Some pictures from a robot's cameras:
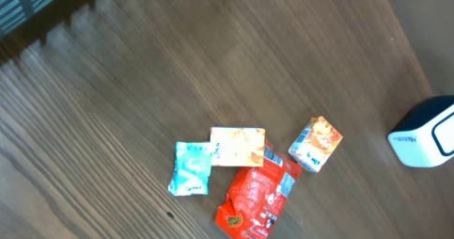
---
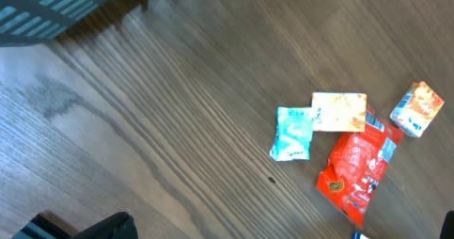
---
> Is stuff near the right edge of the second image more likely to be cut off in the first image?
no
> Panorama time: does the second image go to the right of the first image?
no
